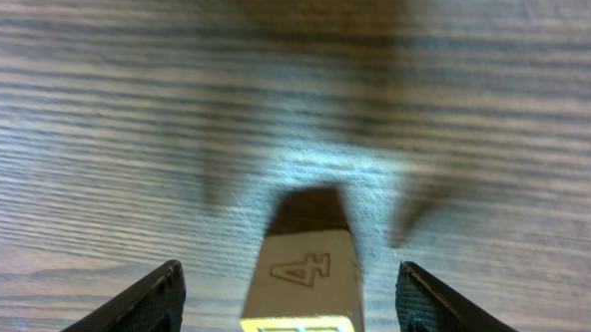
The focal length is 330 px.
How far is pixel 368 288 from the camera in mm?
118

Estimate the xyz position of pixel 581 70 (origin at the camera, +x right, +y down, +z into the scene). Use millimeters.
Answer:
(62, -21, 70)

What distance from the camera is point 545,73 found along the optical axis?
71 mm

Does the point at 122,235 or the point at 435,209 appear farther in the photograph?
the point at 122,235

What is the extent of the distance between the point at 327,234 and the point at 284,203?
0.017 meters

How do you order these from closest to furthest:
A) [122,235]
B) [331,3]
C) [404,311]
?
[331,3]
[404,311]
[122,235]

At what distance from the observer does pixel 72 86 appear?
0.088m

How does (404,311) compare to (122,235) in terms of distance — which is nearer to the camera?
(404,311)

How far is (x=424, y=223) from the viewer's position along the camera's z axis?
0.099 meters

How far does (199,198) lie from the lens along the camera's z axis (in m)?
0.105

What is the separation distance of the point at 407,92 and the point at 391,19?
0.017m

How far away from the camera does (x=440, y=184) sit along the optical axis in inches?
3.56

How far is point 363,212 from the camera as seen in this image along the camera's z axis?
0.325ft

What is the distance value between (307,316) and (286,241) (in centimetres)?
2.8

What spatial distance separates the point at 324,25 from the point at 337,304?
0.067 m

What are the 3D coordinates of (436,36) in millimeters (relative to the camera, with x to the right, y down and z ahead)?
(31, -28, 70)

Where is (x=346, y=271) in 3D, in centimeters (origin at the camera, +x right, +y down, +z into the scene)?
(1.4, 2.9, 9.0)

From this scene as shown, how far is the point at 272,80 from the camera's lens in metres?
0.080

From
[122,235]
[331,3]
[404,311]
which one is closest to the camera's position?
[331,3]

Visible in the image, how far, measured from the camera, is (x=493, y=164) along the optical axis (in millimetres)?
85

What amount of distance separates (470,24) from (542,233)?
0.066 meters

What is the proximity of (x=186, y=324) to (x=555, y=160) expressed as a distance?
0.151 metres
